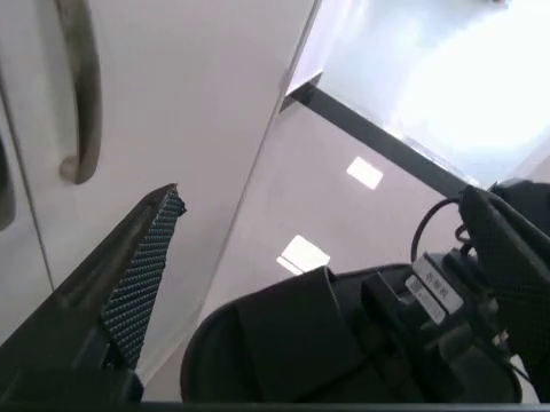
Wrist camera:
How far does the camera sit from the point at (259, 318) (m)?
0.296 meters
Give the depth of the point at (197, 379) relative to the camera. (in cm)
28.7 centimeters
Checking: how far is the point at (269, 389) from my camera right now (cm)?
27.0 centimeters
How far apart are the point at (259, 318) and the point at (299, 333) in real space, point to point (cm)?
3.4 centimeters
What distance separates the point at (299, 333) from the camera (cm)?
28.7 centimeters
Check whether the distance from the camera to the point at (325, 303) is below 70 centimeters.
Yes
